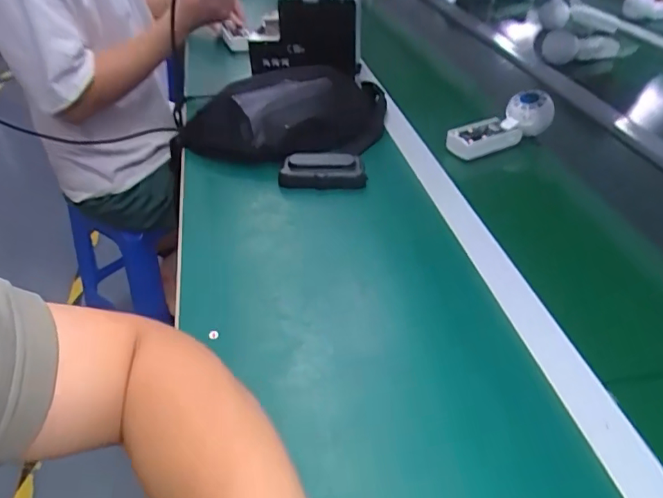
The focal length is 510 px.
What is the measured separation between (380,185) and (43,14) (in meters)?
0.521

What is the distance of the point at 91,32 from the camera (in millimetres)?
809

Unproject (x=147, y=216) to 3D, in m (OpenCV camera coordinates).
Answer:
(-0.369, -0.066, 1.028)

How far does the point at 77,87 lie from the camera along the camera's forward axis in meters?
0.748

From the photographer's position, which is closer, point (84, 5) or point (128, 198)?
point (84, 5)

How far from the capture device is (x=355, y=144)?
2.252ft

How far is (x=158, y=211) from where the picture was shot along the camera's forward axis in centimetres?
101.1

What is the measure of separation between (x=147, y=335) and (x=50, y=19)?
0.599 metres

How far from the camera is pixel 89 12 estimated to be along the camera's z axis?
2.565ft

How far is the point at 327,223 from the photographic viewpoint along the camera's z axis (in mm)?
671

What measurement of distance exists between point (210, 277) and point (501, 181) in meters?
0.471

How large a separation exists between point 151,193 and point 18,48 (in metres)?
0.320

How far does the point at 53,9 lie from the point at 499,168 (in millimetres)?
685

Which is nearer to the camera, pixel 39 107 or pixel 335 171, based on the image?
pixel 335 171

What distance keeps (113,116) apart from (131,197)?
156mm

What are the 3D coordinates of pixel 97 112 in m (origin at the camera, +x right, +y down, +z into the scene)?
(-0.432, -0.251, 0.943)

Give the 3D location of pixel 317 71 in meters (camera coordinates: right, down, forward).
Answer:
(-0.020, -0.258, 0.745)

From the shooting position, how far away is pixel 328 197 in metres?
0.646

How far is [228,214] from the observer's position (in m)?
0.700

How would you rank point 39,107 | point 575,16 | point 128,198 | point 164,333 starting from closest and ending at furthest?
point 164,333
point 39,107
point 128,198
point 575,16

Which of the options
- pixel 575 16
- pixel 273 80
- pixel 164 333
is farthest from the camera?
pixel 575 16

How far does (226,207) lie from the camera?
0.701m

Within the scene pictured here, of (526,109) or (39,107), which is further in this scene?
(39,107)
